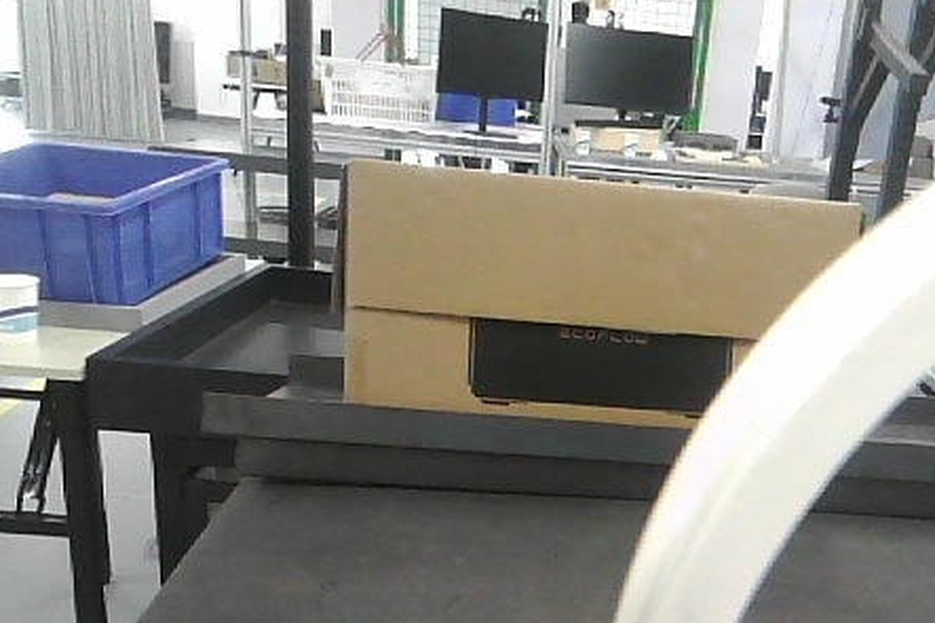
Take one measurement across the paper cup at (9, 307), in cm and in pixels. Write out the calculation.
Actual span ≈ 7.4 cm
Edges: (9, 273), (9, 332)
Span in pixels = 332 − 273 = 59 px
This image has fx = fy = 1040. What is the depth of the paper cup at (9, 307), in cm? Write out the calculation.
Depth = focal length × actual span / span in pixels = 1040 × 7.4 / 59 = 130.4 cm
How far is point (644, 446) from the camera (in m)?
0.94
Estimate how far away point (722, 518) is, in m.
0.08
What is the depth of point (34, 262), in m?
1.38
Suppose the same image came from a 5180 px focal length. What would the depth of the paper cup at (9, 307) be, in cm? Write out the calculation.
Depth = focal length × actual span / span in pixels = 5180 × 7.4 / 59 = 649.7 cm
